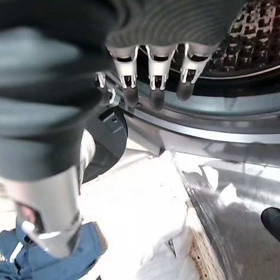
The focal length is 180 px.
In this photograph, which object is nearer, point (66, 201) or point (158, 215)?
point (66, 201)

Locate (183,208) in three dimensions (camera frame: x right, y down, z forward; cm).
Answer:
(7.1, 11.2, 29.6)

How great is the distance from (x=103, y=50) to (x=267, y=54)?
0.488 m

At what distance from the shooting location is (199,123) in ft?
1.236

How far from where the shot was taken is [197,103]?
355 millimetres

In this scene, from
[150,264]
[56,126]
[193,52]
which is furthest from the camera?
[150,264]

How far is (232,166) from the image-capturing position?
1.971 ft

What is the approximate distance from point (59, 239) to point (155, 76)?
0.146 metres

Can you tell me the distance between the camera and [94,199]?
404mm

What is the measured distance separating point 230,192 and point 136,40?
60.2 cm

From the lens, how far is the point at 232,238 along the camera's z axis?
20.59 inches

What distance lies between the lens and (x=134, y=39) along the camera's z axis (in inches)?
3.20

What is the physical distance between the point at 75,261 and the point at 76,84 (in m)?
0.397

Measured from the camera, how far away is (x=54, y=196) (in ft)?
0.214

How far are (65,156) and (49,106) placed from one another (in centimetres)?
1.8

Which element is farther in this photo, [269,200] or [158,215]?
[269,200]

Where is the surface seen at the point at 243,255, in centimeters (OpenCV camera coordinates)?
(28.0, 31.4, 49.6)

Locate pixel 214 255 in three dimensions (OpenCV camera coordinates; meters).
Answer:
(0.103, 0.161, 0.253)

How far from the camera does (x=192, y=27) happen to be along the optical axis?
78mm

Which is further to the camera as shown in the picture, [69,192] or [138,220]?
[138,220]

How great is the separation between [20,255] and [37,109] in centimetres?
45.4

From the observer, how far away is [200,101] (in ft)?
1.163

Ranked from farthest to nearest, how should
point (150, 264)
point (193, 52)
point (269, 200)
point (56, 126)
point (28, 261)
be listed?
point (269, 200) → point (28, 261) → point (150, 264) → point (193, 52) → point (56, 126)
